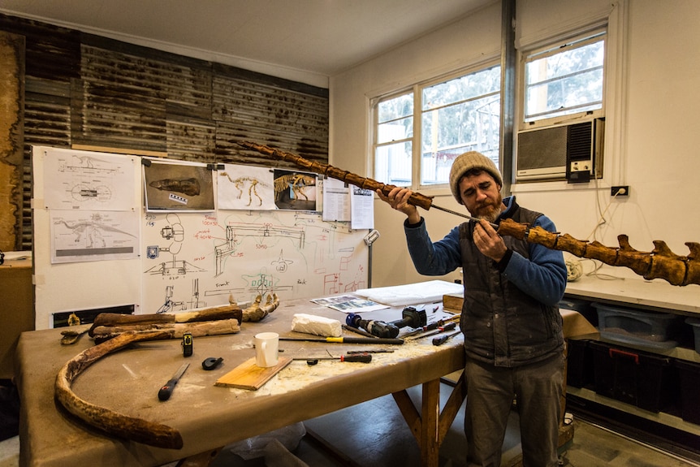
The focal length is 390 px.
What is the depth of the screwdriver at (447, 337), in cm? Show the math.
Opposite edges: (432, 343), (461, 332)
Real size across the line of sight ≈ 12.6 cm
Size in the image = √((461 - 432)² + (343 - 332)²) = 31 px
Distance = focal length · real size / size in the image = 390 · 12.6 / 31 = 158.5 cm
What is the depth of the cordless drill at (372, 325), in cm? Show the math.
Opposite edges: (345, 319), (398, 334)
Real size across the line of sight ≈ 23.1 cm
Size in the image = √((398 - 345)² + (334 - 319)²) = 55 px
Distance = focal length · real size / size in the image = 390 · 23.1 / 55 = 163.8 cm
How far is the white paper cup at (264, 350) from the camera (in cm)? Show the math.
Opposite edges: (266, 332), (266, 367)
Real size across the line of sight ≈ 11.3 cm
Size in the image = 367 - 332 = 35 px
Distance = focal length · real size / size in the image = 390 · 11.3 / 35 = 125.9 cm
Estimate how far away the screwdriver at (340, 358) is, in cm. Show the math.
Opposite edges: (292, 359), (372, 357)
Real size across the line of sight ≈ 27.3 cm
Size in the image = √((372 - 292)² + (359 - 357)²) = 80 px
Distance = focal length · real size / size in the image = 390 · 27.3 / 80 = 133.1 cm
